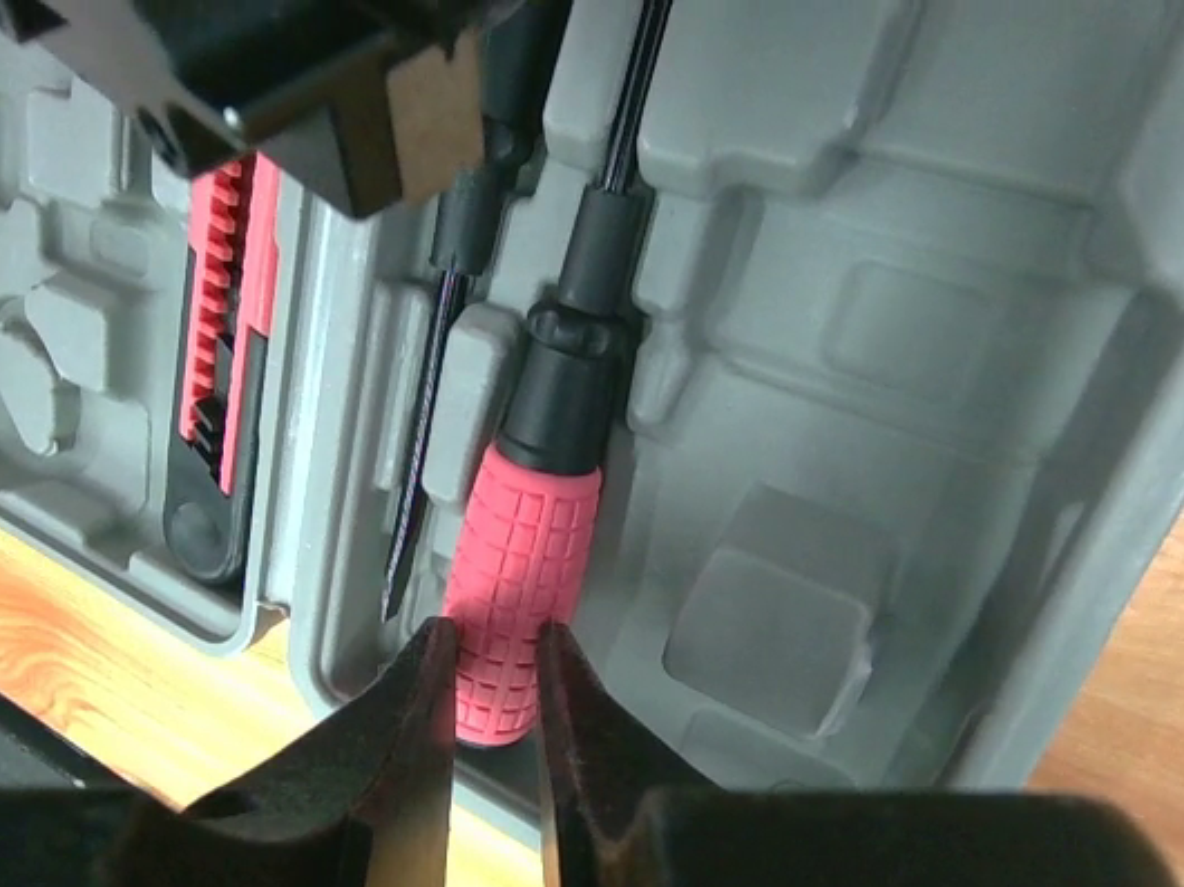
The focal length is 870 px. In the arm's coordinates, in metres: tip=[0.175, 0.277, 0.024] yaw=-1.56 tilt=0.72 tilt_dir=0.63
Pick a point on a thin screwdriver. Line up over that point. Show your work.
Thin screwdriver: at (523, 552)
Where the gripper would land: (501, 644)
Offset right in the image ≈ 0.007 m
Offset up in the image ≈ 0.020 m
Image right, in the arm's axes = (cos(yaw), sin(yaw)) = (cos(-1.56), sin(-1.56)) = (0.011, -1.000)
Image up, in the arm's axes = (-sin(yaw), cos(yaw)) = (1.000, 0.011)
Move = offset right · image right + offset up · image up = 0.007 · (0.011, -1.000) + 0.020 · (1.000, 0.011) = (0.020, -0.007) m
Goal = tip + move = (0.175, 0.277) + (0.020, -0.007) = (0.195, 0.270) m
Length of the move = √(0.020² + (-0.007)²) = 0.021 m
Lined up before moving (within 0.02 m)? 0.021 ≥ 0.02, so no
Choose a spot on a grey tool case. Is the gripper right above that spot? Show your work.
Grey tool case: at (950, 278)
Where the gripper would land: (501, 644)
Offset right in the image ≈ 0.062 m
Offset up in the image ≈ 0.061 m
Image right, in the arm's axes = (cos(yaw), sin(yaw)) = (cos(-1.56), sin(-1.56)) = (0.011, -1.000)
Image up, in the arm's axes = (-sin(yaw), cos(yaw)) = (1.000, 0.011)
Move = offset right · image right + offset up · image up = 0.062 · (0.011, -1.000) + 0.061 · (1.000, 0.011) = (0.062, -0.061) m
Goal = tip + move = (0.175, 0.277) + (0.062, -0.061) = (0.237, 0.216) m
Length of the move = √(0.062² + (-0.061)²) = 0.087 m
Lined up (within 0.02 m)? 0.087 ≥ 0.02, so no
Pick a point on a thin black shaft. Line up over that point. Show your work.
Thin black shaft: at (622, 157)
Where the gripper would land: (501, 644)
Offset right in the image ≈ 0.019 m
Offset up in the image ≈ 0.077 m
Image right, in the arm's axes = (cos(yaw), sin(yaw)) = (cos(-1.56), sin(-1.56)) = (0.011, -1.000)
Image up, in the arm's axes = (-sin(yaw), cos(yaw)) = (1.000, 0.011)
Move = offset right · image right + offset up · image up = 0.019 · (0.011, -1.000) + 0.077 · (1.000, 0.011) = (0.077, -0.018) m
Goal = tip + move = (0.175, 0.277) + (0.077, -0.018) = (0.252, 0.259) m
Length of the move = √(0.077² + (-0.018)²) = 0.079 m
Lined up before moving (within 0.02 m)? 0.079 ≥ 0.02, so no
